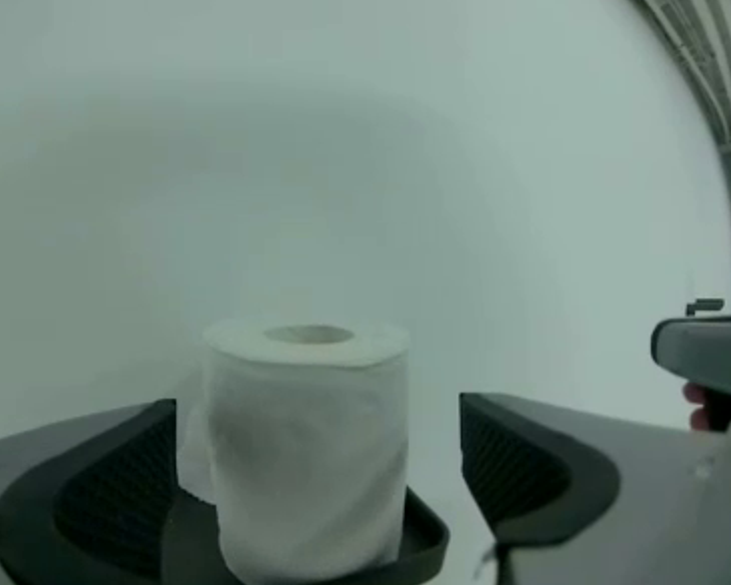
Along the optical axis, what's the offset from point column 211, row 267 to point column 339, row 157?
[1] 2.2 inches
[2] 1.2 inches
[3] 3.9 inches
2
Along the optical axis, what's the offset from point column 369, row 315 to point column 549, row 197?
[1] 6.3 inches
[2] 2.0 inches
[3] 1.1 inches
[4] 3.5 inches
4
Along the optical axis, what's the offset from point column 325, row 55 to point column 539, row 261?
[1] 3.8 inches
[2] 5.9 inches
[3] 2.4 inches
1
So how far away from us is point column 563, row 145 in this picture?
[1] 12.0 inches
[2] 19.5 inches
1
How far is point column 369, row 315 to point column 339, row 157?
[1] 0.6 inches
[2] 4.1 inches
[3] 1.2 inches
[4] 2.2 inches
2
